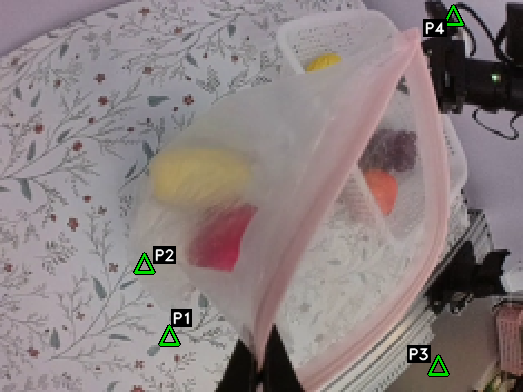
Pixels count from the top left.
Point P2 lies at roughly 32 cm from the camera.
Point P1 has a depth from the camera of 33 cm.
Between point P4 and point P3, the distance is 68 cm.
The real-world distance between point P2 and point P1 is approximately 10 cm.
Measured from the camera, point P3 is 46 cm away.
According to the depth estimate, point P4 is 23 cm from the camera.
